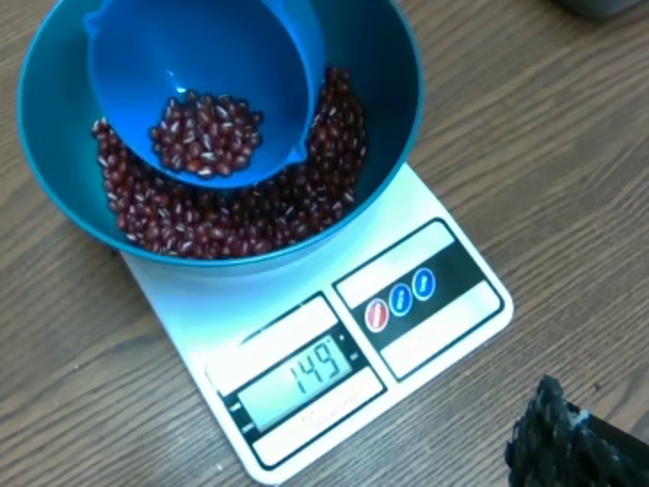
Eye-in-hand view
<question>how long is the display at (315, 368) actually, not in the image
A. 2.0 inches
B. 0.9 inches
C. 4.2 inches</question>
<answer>A. 2.0 inches</answer>
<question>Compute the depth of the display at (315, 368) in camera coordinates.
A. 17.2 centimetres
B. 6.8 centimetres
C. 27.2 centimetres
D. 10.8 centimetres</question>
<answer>C. 27.2 centimetres</answer>
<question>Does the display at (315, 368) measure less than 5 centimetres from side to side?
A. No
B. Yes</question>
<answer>B. Yes</answer>
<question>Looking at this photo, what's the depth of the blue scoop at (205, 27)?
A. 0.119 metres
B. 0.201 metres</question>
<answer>B. 0.201 metres</answer>
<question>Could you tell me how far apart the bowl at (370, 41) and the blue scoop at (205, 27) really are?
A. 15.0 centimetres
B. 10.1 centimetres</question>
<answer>B. 10.1 centimetres</answer>
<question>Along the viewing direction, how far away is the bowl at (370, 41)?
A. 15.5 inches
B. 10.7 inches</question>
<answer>B. 10.7 inches</answer>
